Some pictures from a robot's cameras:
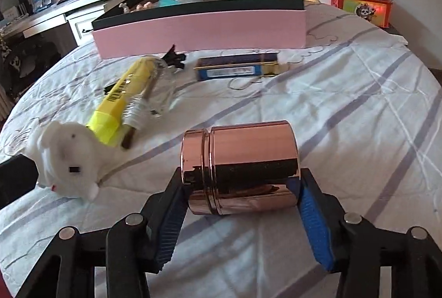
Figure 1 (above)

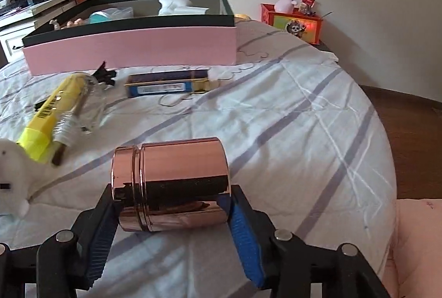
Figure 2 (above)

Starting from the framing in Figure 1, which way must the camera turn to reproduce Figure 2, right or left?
right

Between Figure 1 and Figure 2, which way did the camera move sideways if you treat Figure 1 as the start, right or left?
right

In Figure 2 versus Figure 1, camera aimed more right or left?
right

